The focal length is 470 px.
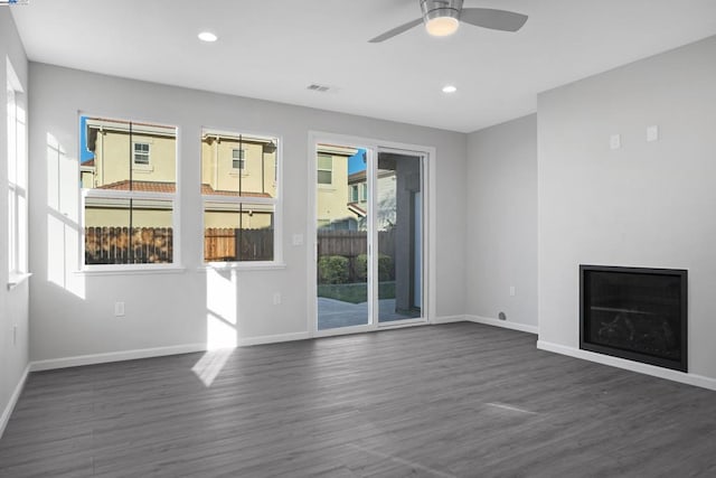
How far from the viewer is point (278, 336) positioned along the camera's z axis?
5180 mm

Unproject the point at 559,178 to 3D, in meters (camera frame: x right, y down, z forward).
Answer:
(2.03, -0.61, 4.68)

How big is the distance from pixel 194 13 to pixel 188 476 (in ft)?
9.39

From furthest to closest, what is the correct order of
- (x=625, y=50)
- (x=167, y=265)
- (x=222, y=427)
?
(x=167, y=265) > (x=625, y=50) > (x=222, y=427)

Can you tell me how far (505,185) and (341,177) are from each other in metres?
2.17

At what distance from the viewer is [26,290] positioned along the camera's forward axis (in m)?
3.82

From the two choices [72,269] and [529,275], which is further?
[529,275]

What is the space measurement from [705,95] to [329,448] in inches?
149

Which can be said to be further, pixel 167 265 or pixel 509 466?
pixel 167 265

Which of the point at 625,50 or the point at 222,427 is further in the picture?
the point at 625,50

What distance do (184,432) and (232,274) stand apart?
2.35 m

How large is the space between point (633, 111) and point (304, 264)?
3591 mm

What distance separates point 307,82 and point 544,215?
2.76 meters

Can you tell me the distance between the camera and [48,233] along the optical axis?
408 cm

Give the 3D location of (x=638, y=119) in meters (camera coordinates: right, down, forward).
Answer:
(2.44, -1.04, 4.05)

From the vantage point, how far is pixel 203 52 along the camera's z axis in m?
3.83

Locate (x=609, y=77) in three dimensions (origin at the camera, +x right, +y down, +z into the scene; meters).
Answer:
(2.30, -1.48, 4.27)

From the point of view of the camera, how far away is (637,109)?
4062mm

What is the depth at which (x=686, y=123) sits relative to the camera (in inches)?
147

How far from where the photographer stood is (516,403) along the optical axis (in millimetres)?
3217

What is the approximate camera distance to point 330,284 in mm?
5684

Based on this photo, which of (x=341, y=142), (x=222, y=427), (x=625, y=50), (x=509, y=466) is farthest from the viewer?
(x=341, y=142)

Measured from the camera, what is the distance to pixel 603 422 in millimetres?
2887
